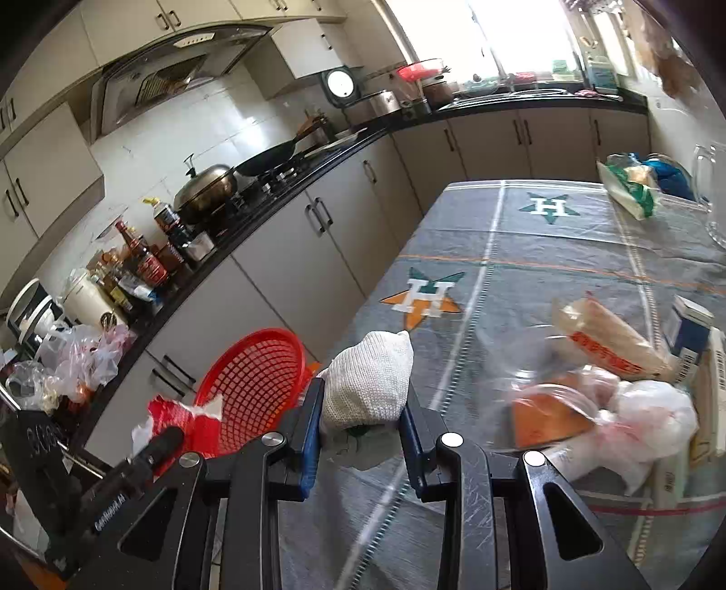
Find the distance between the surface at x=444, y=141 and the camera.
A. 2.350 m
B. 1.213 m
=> B. 1.213 m
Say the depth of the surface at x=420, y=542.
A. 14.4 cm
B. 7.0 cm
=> A. 14.4 cm
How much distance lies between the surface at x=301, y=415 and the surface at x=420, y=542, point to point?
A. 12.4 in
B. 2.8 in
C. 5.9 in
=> C. 5.9 in
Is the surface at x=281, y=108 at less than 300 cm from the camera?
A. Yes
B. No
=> A. Yes
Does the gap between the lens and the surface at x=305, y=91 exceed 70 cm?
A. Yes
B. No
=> A. Yes
